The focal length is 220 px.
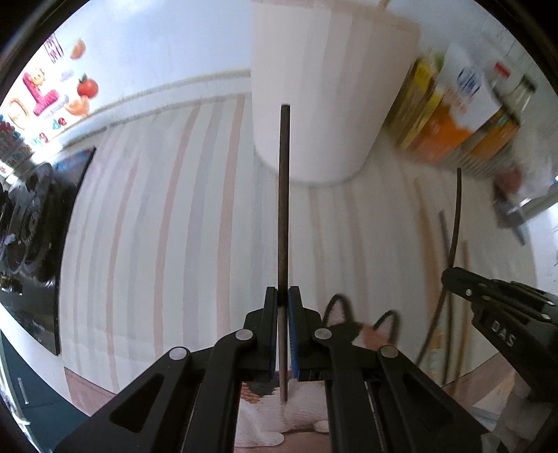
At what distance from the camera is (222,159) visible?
253 mm

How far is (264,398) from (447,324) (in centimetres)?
23.4

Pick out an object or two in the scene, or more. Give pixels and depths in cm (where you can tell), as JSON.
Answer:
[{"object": "white holder", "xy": [321, 91]}, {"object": "dark chopstick", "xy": [283, 195], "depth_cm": 12.6}]

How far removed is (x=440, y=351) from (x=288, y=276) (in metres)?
0.220

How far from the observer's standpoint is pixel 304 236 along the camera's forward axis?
0.225 metres

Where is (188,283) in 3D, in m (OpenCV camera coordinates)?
(-0.101, 0.047, 0.207)

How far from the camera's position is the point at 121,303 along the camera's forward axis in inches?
7.67

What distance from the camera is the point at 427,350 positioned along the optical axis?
0.186 m

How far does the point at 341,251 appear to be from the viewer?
22.1cm

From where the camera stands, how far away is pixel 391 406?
0.044m

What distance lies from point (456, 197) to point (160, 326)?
17.39 inches

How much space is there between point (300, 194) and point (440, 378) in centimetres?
30.4

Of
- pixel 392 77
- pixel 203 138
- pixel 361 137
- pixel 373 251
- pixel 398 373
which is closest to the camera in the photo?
pixel 398 373

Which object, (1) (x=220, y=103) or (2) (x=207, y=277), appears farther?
(1) (x=220, y=103)

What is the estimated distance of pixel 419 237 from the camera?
0.228 m

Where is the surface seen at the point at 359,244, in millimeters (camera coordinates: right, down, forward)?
(84, 7, 223)

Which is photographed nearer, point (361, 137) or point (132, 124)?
point (361, 137)

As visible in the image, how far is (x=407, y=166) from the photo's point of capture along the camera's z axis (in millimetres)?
259
